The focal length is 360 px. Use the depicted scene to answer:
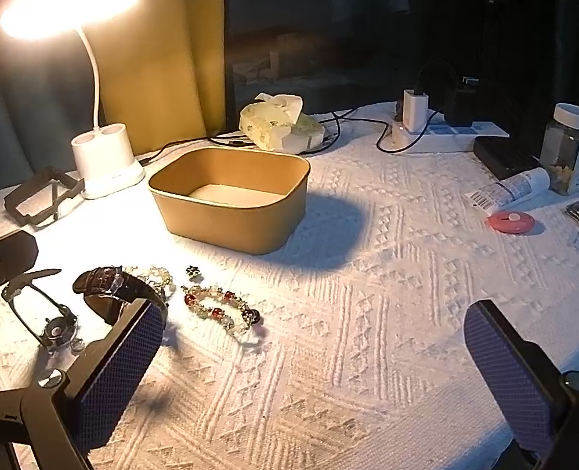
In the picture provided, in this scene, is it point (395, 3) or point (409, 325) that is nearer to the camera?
point (409, 325)

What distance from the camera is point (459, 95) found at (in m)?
0.472

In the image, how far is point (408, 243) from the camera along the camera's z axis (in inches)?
12.99

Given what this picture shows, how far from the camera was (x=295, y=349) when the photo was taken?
0.246 m

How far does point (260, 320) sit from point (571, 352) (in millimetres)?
248

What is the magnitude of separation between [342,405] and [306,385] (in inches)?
1.09

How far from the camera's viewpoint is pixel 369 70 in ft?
2.221

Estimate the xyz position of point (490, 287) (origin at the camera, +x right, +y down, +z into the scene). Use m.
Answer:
(0.172, 0.049, 0.271)

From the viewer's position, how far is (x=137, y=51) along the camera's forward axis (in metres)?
0.456

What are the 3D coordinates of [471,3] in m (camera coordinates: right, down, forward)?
(0.499, -0.634, 0.737)

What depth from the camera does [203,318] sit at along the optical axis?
0.274 meters

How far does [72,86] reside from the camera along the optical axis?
460 millimetres

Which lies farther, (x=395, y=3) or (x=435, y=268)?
(x=395, y=3)

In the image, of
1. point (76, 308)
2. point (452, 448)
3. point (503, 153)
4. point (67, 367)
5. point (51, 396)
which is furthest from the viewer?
point (503, 153)

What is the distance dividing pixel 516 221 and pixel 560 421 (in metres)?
0.334

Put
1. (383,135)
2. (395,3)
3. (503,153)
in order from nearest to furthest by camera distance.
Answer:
1. (503,153)
2. (383,135)
3. (395,3)

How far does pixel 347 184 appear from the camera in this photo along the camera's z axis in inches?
17.11

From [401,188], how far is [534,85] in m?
0.726

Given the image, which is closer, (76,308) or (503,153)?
(76,308)

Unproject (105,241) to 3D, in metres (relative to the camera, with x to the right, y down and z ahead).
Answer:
(-0.208, 0.012, 0.365)

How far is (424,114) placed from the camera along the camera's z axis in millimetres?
478

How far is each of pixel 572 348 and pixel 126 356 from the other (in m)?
0.292

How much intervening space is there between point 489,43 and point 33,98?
109.4cm
